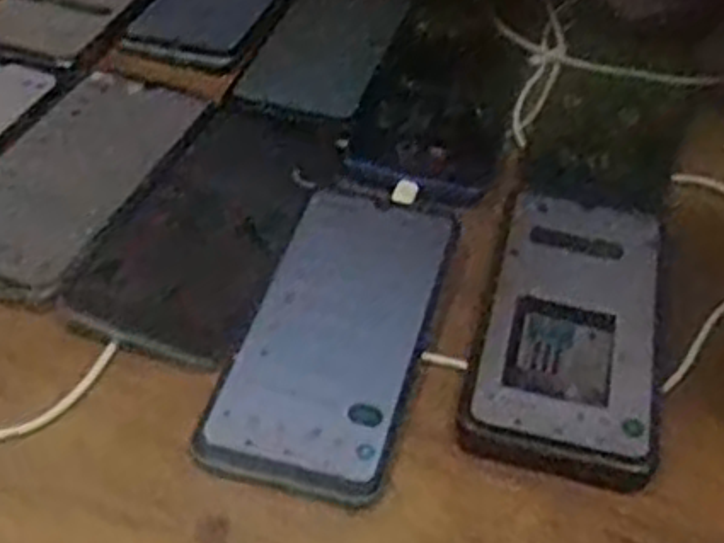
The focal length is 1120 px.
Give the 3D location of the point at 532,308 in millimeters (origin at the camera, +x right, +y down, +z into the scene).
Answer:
(75, 17, 498)

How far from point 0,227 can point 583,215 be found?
28.0cm

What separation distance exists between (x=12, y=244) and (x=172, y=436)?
0.442 feet

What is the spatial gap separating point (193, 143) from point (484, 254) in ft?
0.528

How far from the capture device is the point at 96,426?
442 mm

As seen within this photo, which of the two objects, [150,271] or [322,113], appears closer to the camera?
[150,271]

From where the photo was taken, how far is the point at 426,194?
1.848 feet

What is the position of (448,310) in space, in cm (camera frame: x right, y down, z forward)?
(3.8, 1.7, 49.8)

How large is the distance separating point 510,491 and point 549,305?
104 millimetres

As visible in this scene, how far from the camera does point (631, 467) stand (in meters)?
0.435

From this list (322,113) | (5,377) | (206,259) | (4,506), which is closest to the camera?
(4,506)

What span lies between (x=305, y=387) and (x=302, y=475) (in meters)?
0.040

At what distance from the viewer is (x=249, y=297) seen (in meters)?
0.489

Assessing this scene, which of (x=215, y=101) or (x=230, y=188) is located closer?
(x=230, y=188)

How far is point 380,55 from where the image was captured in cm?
64.6

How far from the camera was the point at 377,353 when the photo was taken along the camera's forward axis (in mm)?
463

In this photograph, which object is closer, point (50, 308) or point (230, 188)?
point (50, 308)

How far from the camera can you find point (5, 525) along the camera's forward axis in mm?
408

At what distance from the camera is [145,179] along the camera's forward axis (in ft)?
1.797

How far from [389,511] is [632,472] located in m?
0.097

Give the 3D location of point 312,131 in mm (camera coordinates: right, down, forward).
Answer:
(-26, -73, 588)

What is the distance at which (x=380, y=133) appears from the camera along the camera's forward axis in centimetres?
59.0

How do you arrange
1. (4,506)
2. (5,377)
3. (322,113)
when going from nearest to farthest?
(4,506), (5,377), (322,113)
